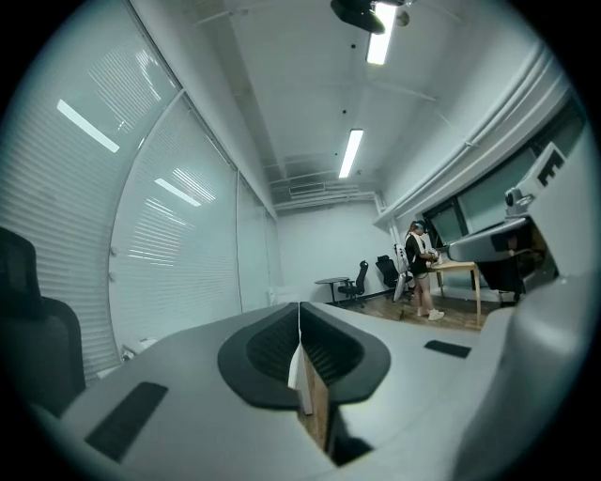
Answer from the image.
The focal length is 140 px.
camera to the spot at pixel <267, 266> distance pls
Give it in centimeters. About 225.1 centimeters from the camera.
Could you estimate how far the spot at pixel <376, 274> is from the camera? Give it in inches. I'd estimate 129.7 inches.
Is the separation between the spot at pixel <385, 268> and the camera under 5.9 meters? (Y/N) Y
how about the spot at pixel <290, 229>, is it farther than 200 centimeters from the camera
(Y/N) Y
